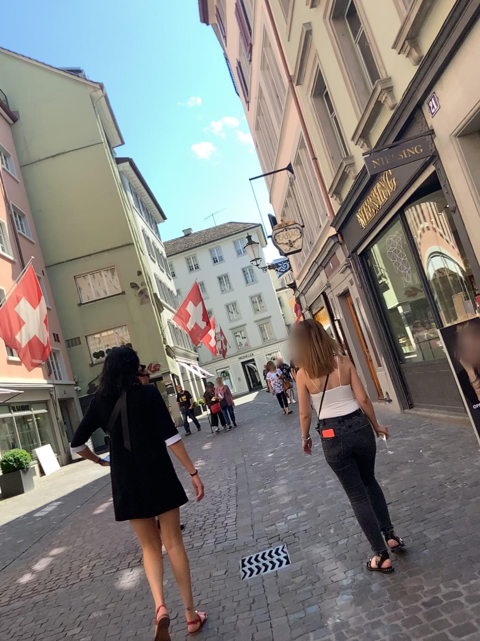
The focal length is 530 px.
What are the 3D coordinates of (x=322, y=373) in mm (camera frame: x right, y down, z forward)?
(510, 339, 3336)

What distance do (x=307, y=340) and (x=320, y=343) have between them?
3.1 inches

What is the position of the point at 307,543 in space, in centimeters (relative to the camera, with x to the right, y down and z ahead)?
(50, 167, 398)

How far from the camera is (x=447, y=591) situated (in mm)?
2680

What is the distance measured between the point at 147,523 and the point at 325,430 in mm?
1169

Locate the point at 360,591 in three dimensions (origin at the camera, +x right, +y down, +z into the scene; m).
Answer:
(0.67, 1.52, 2.98)

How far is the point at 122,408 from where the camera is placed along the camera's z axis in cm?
312

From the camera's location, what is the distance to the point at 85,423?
3135mm

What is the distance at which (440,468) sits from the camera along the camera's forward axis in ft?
15.6

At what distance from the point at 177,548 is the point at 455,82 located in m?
4.26

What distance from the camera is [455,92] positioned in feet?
14.9

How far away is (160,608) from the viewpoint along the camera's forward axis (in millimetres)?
3008

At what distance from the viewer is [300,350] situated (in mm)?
3393

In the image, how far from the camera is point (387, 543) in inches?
125

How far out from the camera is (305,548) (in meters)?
3.89
